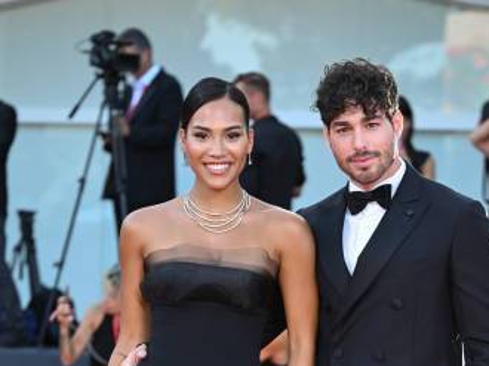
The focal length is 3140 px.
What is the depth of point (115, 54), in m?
14.388
